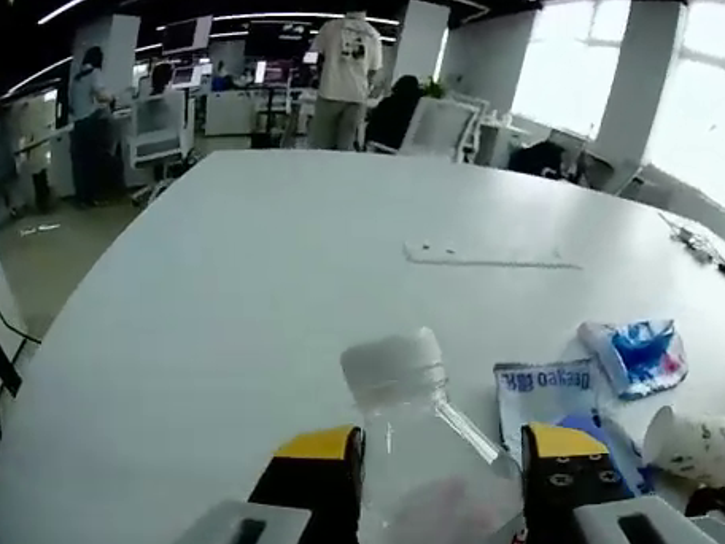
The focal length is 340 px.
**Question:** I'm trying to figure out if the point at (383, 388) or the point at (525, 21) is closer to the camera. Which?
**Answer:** Between the point at (383, 388) and the point at (525, 21), the one more in the foreground is the point at (383, 388).

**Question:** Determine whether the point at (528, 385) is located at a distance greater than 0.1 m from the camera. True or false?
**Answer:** True.

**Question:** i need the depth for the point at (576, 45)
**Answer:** From the lens, the point at (576, 45) is about 2.50 m away.

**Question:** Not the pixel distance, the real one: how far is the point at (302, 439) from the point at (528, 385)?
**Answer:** The direct distance between the point at (302, 439) and the point at (528, 385) works out to 0.21 m.

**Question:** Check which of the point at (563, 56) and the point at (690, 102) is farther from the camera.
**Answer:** Comparing how far the point at (563, 56) and the point at (690, 102) are from the camera, the farther is the point at (563, 56).

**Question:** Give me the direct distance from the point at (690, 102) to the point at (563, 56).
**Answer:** The estimated distance from the point at (563, 56) to the point at (690, 102) is 1.80 m.

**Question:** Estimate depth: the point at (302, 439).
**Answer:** The estimated depth of the point at (302, 439) from the camera is 0.10 m.

